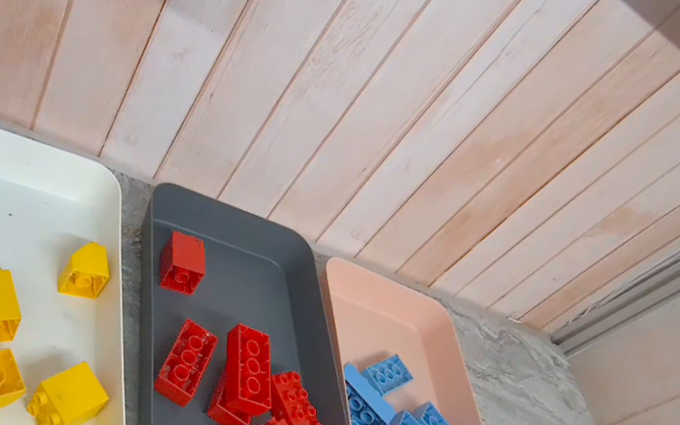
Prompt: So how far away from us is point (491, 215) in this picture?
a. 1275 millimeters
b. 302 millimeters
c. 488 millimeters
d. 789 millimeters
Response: d

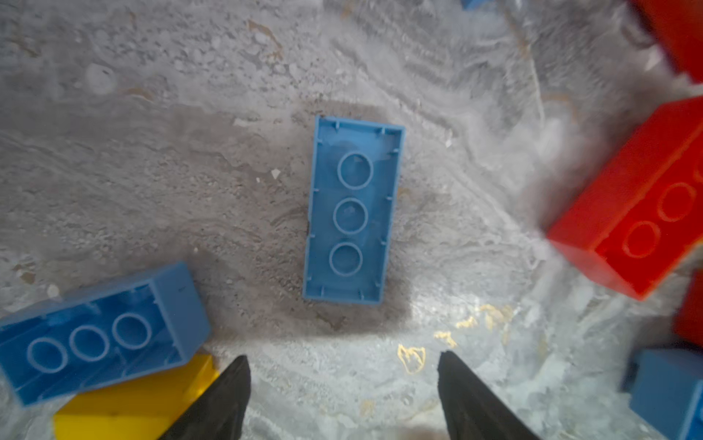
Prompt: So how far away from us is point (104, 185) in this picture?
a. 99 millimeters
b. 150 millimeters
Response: a

